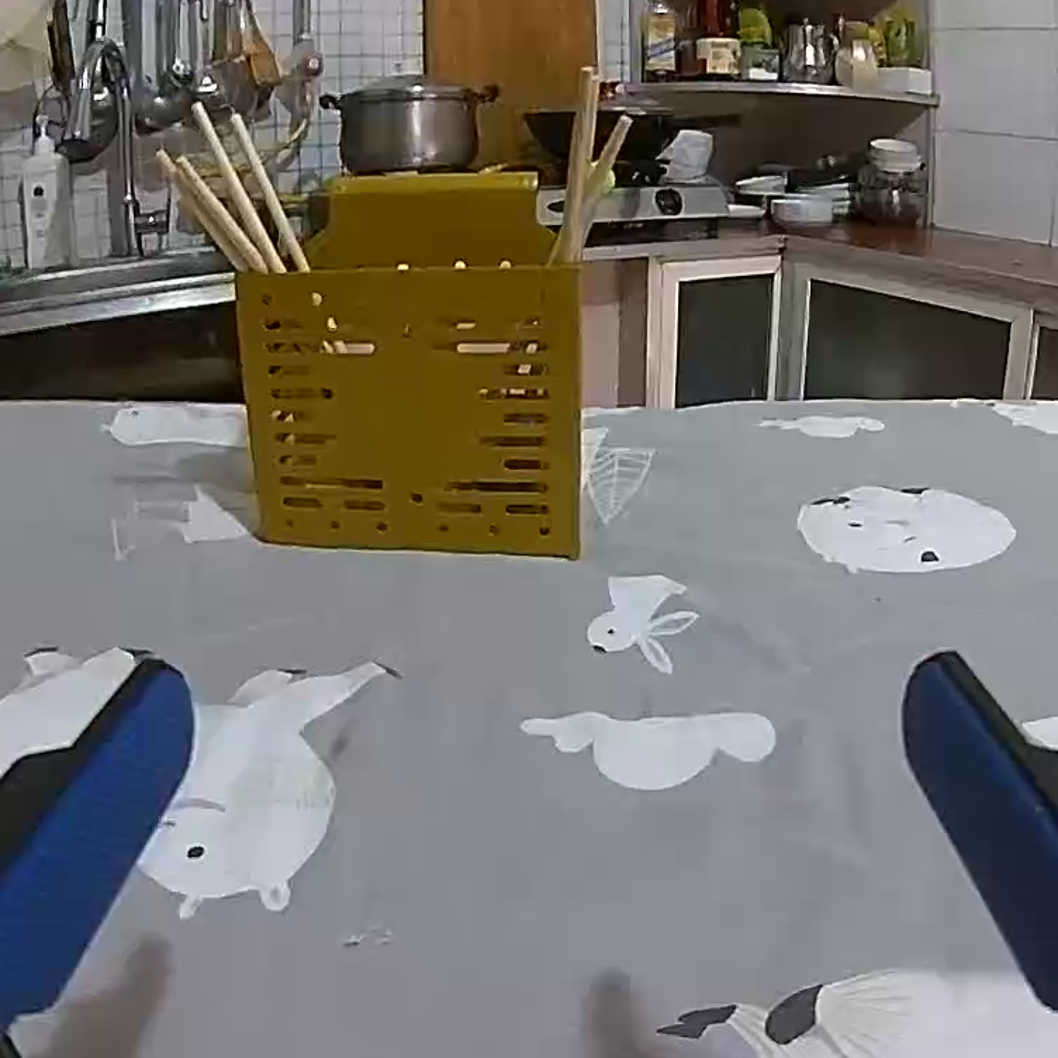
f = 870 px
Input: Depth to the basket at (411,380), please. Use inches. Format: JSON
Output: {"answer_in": 14.6}
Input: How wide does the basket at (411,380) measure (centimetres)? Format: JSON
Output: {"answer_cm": 15.0}
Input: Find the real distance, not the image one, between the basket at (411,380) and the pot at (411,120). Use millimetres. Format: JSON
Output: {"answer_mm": 1133}
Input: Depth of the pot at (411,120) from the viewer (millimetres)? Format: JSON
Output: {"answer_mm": 1390}
